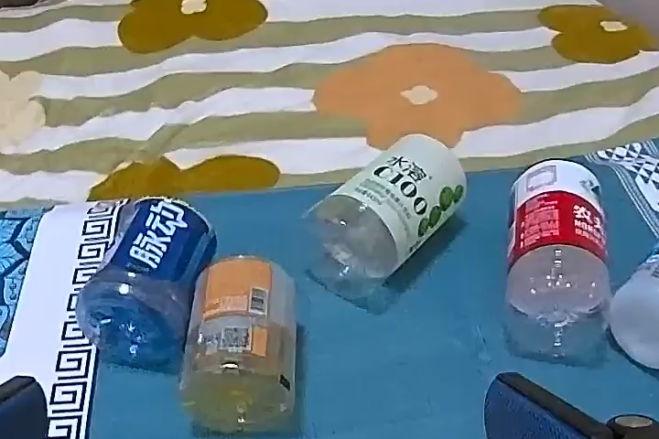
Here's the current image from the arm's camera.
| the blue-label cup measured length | 103 millimetres |
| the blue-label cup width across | 54 millimetres |
